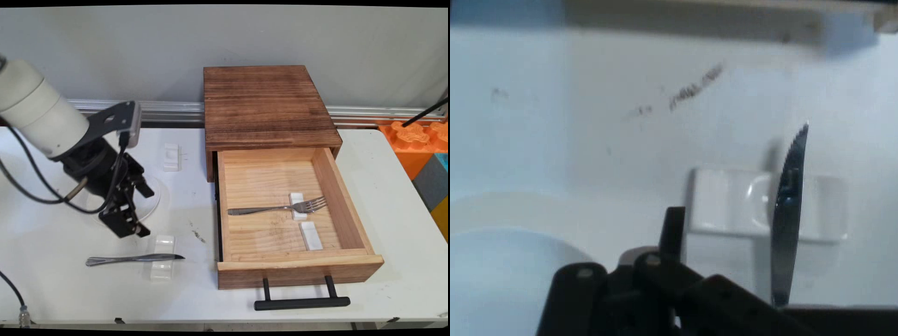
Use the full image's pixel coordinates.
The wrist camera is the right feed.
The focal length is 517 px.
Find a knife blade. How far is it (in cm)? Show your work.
Position in the image: (788, 205)
Edge pixels: (773, 213), (801, 215)
Apparent span = sqrt((801 - 773)**2 + (215 - 213)**2) = 28 px
Actual span ~ 1.8 cm
Depth = focal length * actual span / apparent span = 517 * 1.8 / 28 = 33.2 cm
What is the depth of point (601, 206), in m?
0.349
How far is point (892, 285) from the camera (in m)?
0.355
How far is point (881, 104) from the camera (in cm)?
37.2
